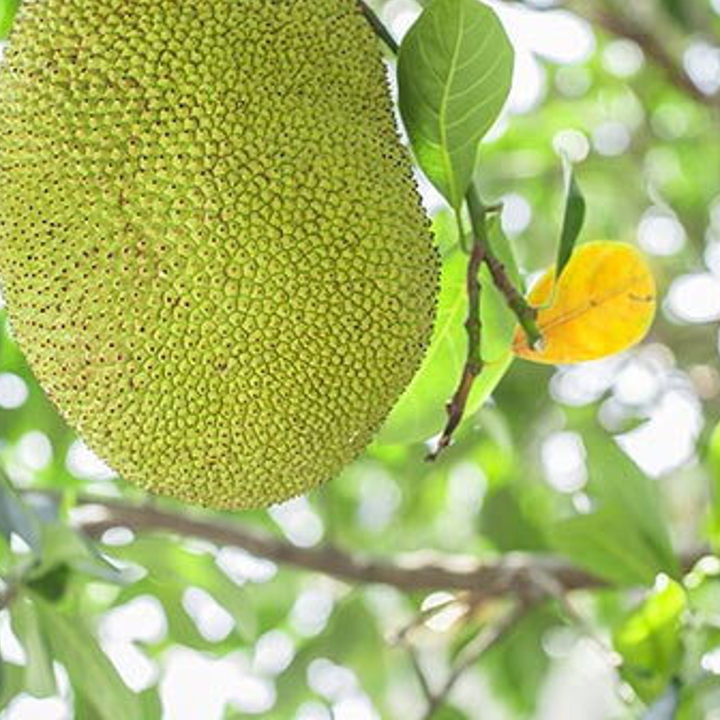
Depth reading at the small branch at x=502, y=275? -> The depth is 4.5 ft.
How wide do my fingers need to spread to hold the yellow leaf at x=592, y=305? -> Probably around 0.2 ft.
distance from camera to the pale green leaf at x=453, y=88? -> 4.2 ft.
